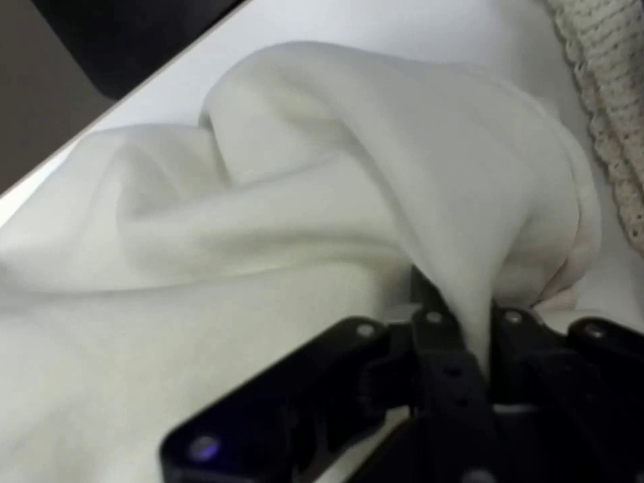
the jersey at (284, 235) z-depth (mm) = 187
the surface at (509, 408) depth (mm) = 95
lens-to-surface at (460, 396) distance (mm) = 89
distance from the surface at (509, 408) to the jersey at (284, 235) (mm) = 111
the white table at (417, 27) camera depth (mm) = 290
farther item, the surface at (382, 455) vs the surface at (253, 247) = surface at (253, 247)
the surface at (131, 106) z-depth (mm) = 329
